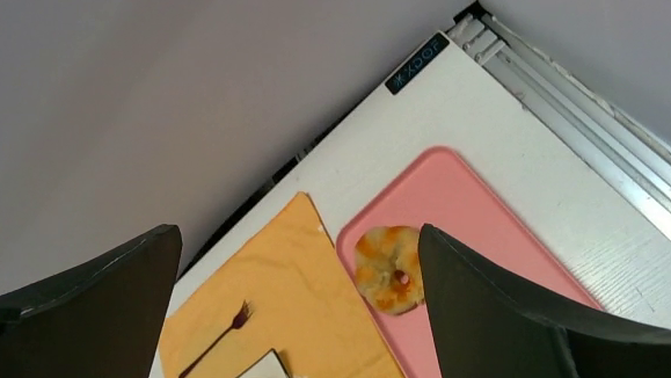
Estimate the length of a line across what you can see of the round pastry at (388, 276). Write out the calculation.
True size ~ 10.8 cm
Edge pixels: (384, 228), (391, 313)
Size in the image = sqrt((391 - 384)**2 + (313 - 228)**2) = 85 px
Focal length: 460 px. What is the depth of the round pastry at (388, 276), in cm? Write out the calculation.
Depth = focal length * true size / size in the image = 460 * 10.8 / 85 = 58.4 cm
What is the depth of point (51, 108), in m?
0.545
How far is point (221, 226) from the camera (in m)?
0.866
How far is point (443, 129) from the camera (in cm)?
62.7
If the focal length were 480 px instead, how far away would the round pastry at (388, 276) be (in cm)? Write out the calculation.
Depth = focal length * true size / size in the image = 480 * 10.8 / 85 = 61.0 cm
